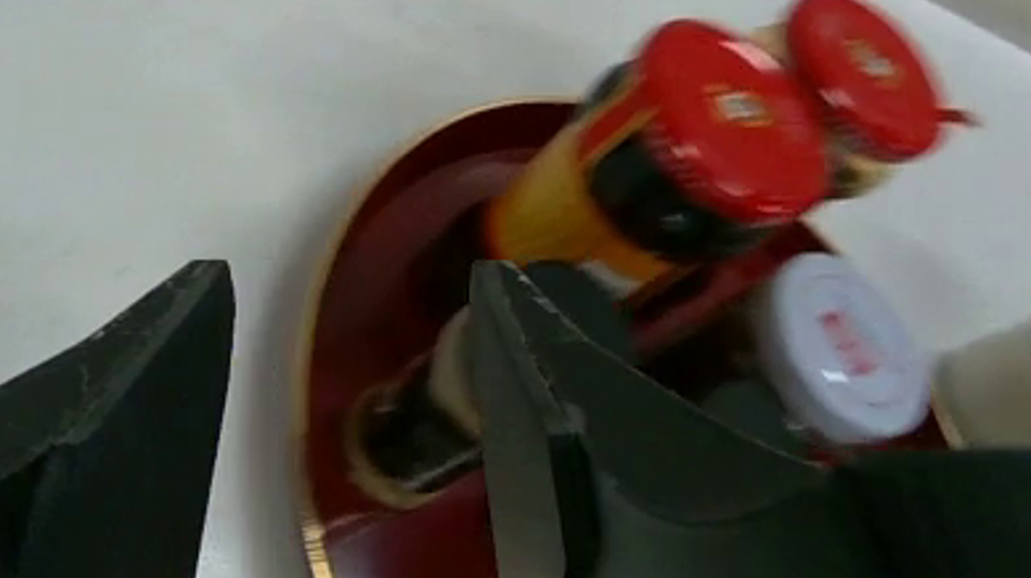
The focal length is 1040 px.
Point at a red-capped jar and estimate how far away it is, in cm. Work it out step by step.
Location: (868, 80)
Edges: (793, 7), (903, 160)
Apparent size = √((903 - 793)² + (160 - 7)²) = 188 px
Real size ≈ 5.9 cm
Depth = focal length × real size / apparent size = 1040 × 5.9 / 188 = 32.6 cm
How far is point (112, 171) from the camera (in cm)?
35.1
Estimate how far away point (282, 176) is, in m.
0.38
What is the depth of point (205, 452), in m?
0.14
